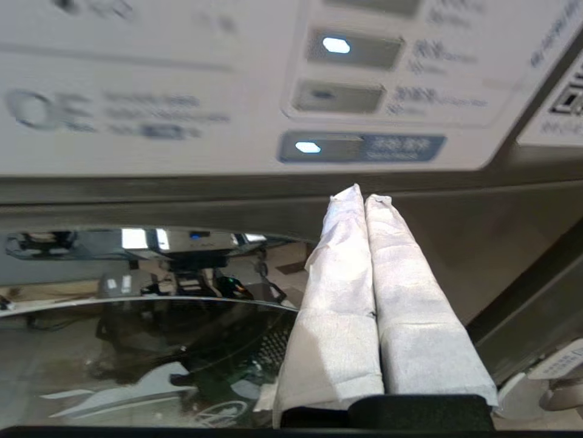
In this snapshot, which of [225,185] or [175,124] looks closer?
[175,124]

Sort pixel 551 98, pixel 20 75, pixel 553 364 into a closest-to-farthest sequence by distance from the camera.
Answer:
pixel 20 75 < pixel 551 98 < pixel 553 364

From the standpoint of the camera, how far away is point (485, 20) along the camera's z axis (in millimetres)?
113

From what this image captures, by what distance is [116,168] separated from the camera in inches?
4.76

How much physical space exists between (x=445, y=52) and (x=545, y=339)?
1.307 feet

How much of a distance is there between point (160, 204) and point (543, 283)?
357 mm

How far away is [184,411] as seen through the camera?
1.186 feet

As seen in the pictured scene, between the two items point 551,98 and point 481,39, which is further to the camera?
point 551,98

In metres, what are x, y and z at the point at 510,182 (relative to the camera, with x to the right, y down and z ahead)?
(0.109, -0.018, 0.187)

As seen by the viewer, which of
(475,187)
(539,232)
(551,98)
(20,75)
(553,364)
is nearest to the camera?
(20,75)

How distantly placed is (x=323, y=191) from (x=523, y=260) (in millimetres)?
198

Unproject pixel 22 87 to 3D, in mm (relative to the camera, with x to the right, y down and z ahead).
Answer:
(-63, -31, 98)

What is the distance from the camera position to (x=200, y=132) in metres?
0.118

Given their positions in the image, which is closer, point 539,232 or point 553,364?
point 539,232

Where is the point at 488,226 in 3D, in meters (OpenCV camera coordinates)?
(0.110, 0.004, 0.211)

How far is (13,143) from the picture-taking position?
0.108m

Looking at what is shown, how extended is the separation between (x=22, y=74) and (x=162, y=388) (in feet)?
0.952

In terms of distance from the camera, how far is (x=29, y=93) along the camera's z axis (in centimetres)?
10.0

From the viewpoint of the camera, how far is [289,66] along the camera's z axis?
0.109 m

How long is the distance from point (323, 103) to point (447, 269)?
15.8 cm

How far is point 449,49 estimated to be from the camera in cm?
11.7

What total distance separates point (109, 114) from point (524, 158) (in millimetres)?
171

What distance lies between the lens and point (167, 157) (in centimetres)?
12.2
